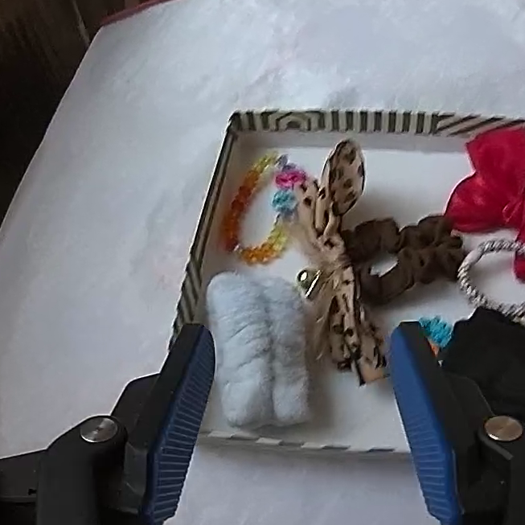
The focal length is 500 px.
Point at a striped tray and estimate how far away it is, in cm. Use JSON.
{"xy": [416, 160], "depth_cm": 35.1}
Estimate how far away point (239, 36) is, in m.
0.416
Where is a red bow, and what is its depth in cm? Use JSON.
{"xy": [488, 200], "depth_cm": 30.5}
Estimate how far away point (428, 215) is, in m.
0.321
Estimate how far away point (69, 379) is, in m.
0.261
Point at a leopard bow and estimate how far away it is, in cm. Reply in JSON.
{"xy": [350, 338], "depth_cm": 25.7}
